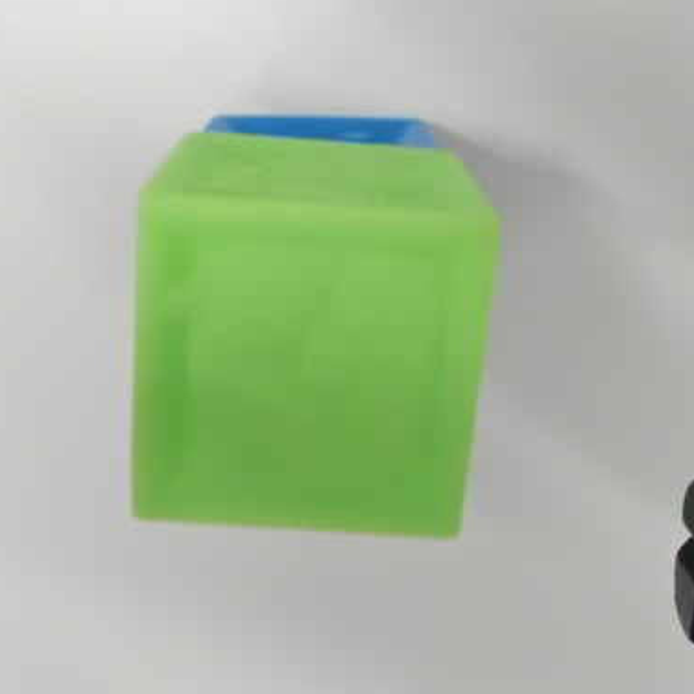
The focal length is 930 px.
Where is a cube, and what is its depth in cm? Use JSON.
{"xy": [312, 301], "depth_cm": 14.1}
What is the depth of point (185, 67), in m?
0.232
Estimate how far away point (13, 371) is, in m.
0.255
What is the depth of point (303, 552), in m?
0.270
